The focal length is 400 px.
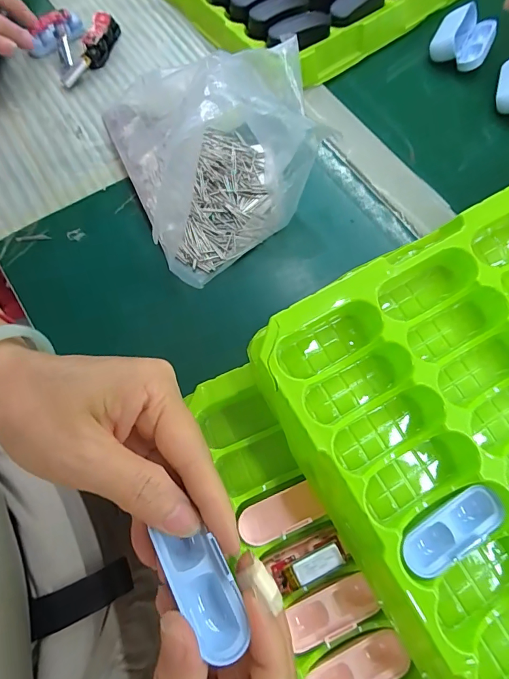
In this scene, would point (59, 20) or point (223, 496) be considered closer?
point (223, 496)

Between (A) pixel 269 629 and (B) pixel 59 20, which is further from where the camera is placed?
(B) pixel 59 20

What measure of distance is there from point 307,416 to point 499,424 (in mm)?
129

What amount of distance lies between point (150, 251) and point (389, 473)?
262 mm

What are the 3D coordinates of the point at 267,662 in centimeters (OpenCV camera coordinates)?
(0.5, 12.0, 15.0)

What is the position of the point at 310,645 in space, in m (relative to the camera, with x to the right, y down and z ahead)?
(0.031, 0.173, 0.230)

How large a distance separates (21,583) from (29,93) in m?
0.42

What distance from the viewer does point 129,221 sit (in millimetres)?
348

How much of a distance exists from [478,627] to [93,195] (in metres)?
0.40

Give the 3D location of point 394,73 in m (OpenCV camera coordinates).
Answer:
(0.142, -0.271, 0.413)

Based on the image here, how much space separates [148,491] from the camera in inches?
6.35

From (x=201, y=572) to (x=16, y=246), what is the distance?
302 millimetres

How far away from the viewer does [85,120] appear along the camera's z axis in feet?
1.24

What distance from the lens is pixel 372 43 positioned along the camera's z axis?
0.41 meters

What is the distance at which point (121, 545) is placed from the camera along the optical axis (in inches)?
12.25

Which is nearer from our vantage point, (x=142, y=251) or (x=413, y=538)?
(x=413, y=538)

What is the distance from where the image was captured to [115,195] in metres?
0.35

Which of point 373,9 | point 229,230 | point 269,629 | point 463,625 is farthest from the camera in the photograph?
point 373,9

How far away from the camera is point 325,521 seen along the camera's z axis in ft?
0.83

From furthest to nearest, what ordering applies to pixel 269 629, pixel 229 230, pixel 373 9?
pixel 373 9, pixel 229 230, pixel 269 629

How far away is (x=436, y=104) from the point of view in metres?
0.41

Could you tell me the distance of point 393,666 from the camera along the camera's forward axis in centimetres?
22.7

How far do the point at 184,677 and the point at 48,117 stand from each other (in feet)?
1.44
